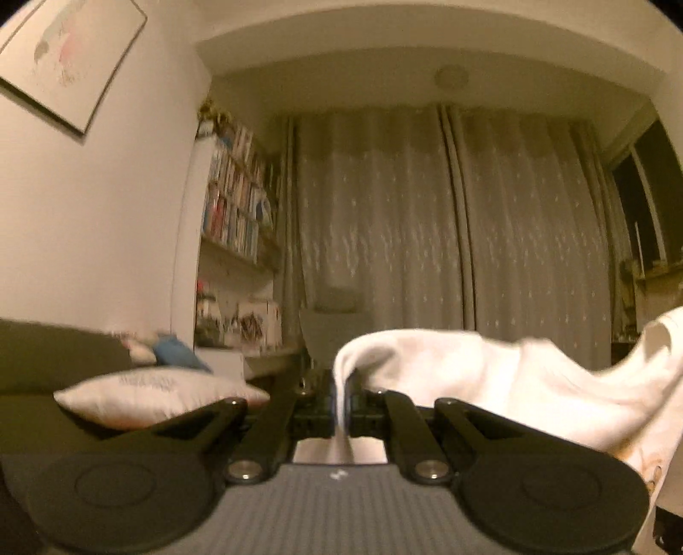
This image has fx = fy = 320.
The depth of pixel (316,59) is 160 centimeters.
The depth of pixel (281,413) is 9 centimeters.
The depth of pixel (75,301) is 75 centimeters.
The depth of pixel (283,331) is 211 centimeters.
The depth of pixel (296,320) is 207 centimeters.
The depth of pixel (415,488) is 6 centimeters.
